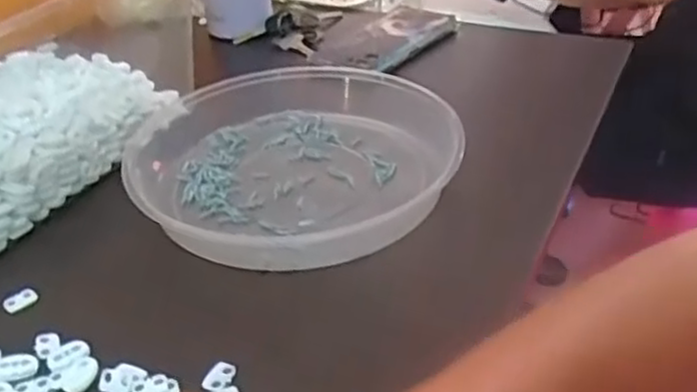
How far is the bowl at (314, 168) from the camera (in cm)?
53.6
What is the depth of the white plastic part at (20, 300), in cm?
44.6
